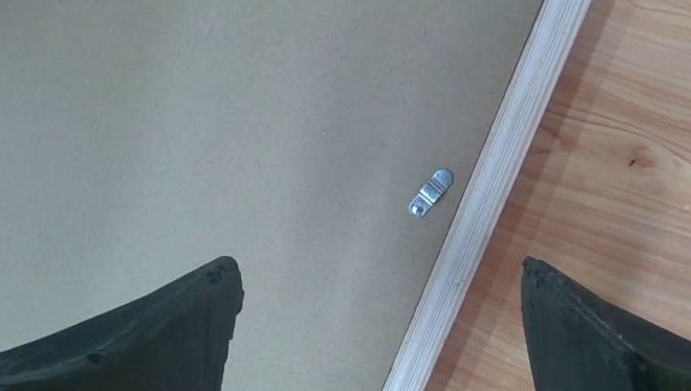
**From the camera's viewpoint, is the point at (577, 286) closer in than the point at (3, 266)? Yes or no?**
Yes

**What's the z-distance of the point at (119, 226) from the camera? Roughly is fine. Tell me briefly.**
The camera is 276 mm from the point at (119, 226).

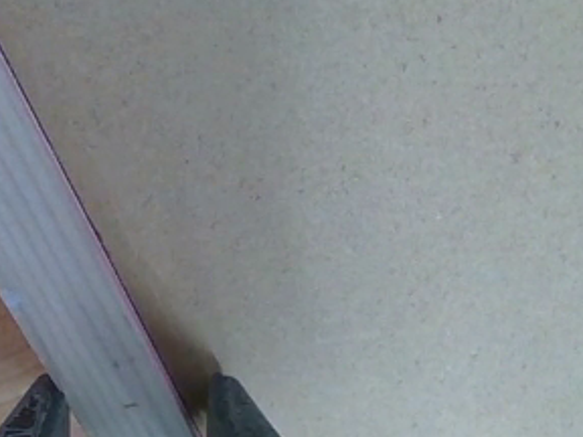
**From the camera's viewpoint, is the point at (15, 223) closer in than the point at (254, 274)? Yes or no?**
Yes

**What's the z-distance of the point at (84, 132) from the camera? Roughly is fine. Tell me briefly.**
The camera is 126 mm from the point at (84, 132).

